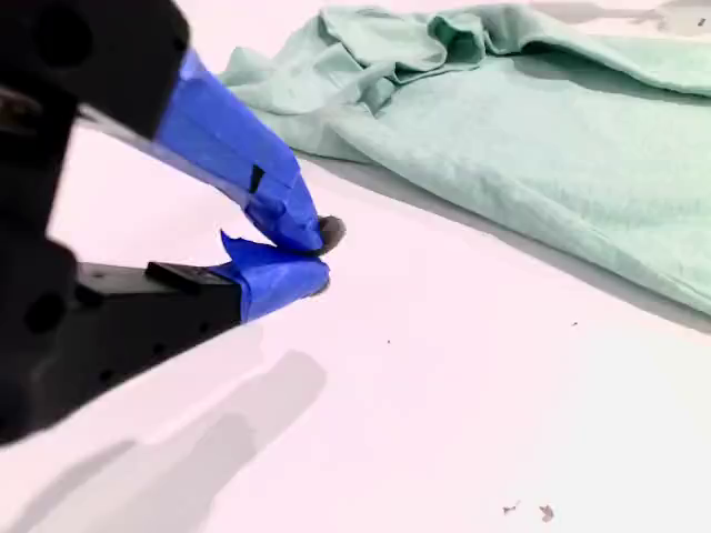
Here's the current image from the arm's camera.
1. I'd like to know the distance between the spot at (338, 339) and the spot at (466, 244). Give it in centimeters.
5.9 centimetres
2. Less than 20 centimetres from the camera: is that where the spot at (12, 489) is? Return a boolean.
True
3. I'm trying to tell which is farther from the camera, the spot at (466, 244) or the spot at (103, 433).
The spot at (466, 244)
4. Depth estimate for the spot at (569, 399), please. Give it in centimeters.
12.1 centimetres
